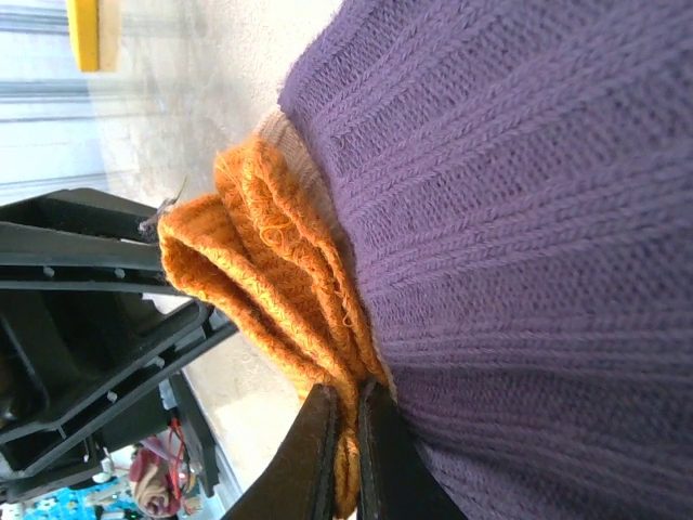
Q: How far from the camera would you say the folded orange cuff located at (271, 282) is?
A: 3.4 inches
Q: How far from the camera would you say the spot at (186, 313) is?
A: 4.5 inches
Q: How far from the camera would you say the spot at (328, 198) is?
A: 3.5 inches
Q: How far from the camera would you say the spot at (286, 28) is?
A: 4.0 inches
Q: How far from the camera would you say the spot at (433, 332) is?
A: 2.8 inches
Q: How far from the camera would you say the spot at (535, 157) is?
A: 2.2 inches
